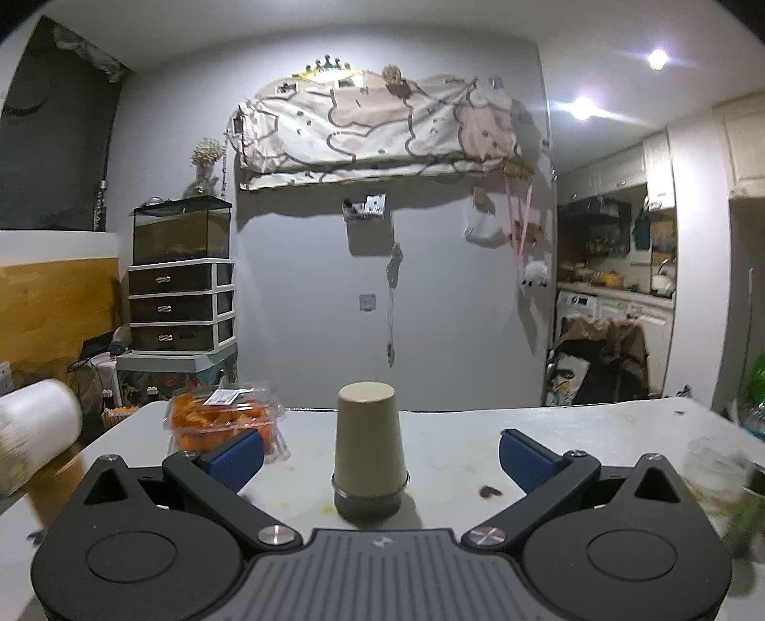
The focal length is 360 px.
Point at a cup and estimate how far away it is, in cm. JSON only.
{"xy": [370, 477], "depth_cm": 32.9}
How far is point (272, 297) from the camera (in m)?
1.17
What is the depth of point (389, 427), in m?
0.33
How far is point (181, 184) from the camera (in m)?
1.06
